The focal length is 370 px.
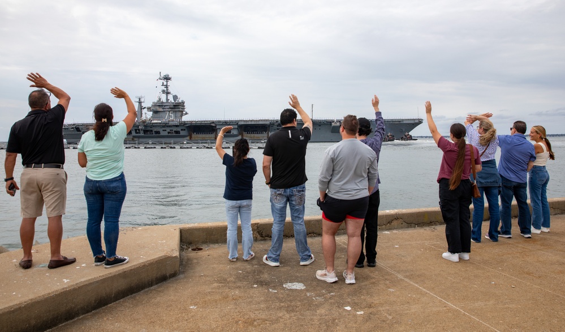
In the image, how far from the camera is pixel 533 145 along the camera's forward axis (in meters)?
4.71

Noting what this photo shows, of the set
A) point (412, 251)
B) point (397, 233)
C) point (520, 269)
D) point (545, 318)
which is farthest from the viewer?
point (397, 233)

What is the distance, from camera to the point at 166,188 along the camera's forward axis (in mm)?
18531

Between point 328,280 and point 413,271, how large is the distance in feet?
2.84

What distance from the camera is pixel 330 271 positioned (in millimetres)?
3121

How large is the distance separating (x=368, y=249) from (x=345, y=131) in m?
1.26

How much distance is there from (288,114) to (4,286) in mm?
2495

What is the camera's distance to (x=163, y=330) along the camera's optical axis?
2324 mm

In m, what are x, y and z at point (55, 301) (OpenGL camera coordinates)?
(-1.45, -0.87, -2.38)

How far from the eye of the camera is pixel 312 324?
94.3 inches

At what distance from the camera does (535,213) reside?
4.82m

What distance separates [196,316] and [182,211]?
10614 millimetres

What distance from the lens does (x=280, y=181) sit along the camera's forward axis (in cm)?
341

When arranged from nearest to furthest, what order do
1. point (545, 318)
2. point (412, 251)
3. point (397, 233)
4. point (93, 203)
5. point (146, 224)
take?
1. point (545, 318)
2. point (93, 203)
3. point (412, 251)
4. point (397, 233)
5. point (146, 224)

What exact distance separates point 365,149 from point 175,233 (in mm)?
2252

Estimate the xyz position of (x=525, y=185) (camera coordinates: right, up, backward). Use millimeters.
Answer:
(2943, -236, -4512)

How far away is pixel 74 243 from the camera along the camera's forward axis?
3.66 m

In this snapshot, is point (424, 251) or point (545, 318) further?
point (424, 251)

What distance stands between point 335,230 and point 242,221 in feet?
3.66

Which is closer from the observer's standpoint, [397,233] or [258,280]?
[258,280]

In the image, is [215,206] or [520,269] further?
[215,206]

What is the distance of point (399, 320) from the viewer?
2445 mm

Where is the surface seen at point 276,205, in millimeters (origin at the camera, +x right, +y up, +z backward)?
(-52, -369, -3447)
